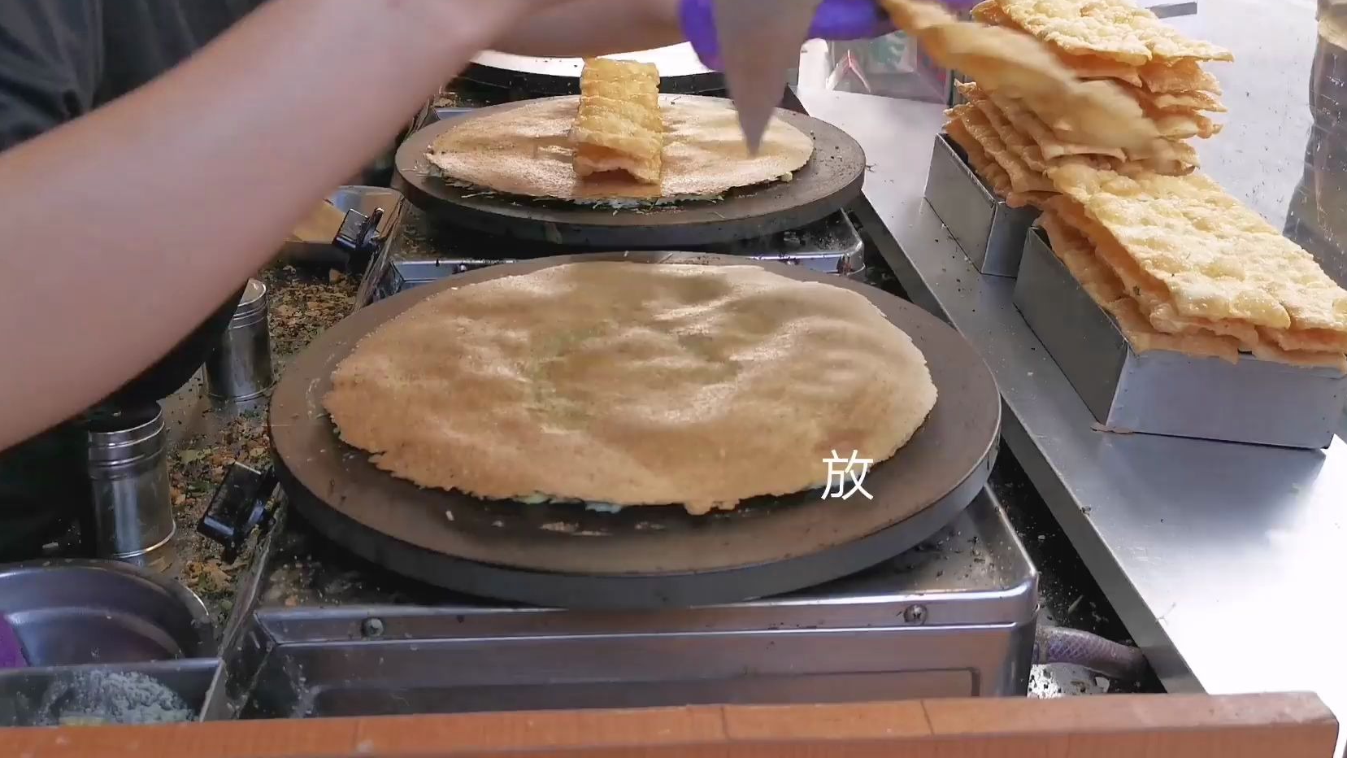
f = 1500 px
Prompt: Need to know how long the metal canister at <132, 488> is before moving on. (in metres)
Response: 0.088 metres

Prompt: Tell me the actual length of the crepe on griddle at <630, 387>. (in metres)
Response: 0.342 metres

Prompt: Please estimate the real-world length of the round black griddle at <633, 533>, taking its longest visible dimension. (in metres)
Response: 0.340 metres

